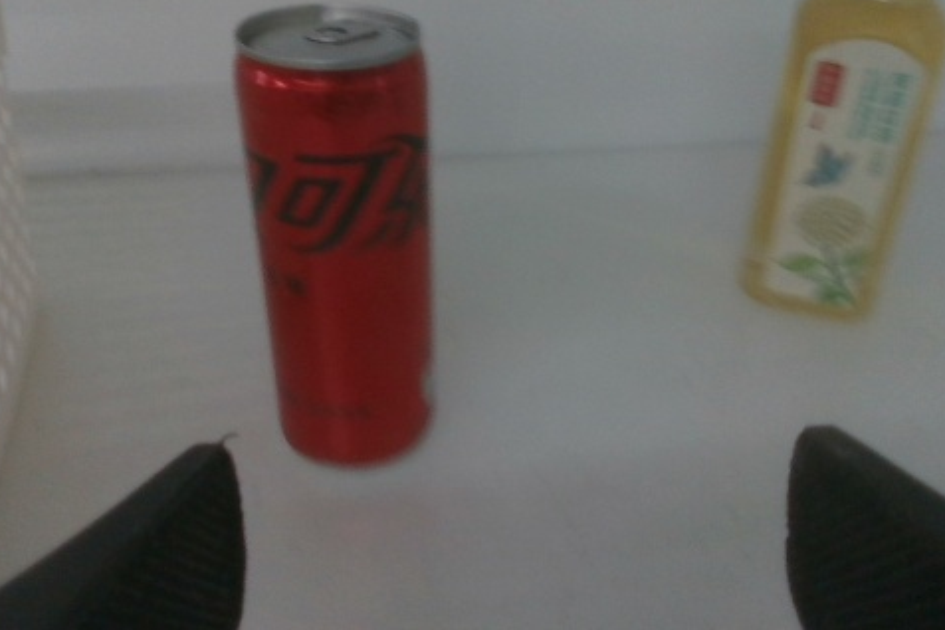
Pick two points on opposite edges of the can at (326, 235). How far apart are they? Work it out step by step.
Actual size ≈ 5.1 cm
Endpoints: (259, 238), (429, 232)
Apparent size = √((429 − 259)² + (238 − 232)²) = 170 px
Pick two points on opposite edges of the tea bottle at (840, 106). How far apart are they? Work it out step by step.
Actual size ≈ 5.7 cm
Endpoints: (783, 95), (926, 125)
Apparent size = √((926 − 783)² + (125 − 95)²) = 146 px
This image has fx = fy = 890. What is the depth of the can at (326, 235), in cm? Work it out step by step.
Distance = focal length × actual size ÷ apparent size = 890 × 5.1 ÷ 170 = 26.7 cm
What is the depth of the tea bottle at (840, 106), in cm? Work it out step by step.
Distance = focal length × actual size ÷ apparent size = 890 × 5.7 ÷ 146 = 34.7 cm
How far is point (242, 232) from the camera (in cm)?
45.5
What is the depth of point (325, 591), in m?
0.276
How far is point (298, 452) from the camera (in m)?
0.326
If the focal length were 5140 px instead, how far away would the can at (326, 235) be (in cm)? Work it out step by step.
Distance = focal length × actual size ÷ apparent size = 5140 × 5.1 ÷ 170 = 154.2 cm
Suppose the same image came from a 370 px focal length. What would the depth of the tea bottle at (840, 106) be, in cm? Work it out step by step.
Distance = focal length × actual size ÷ apparent size = 370 × 5.7 ÷ 146 = 14.4 cm
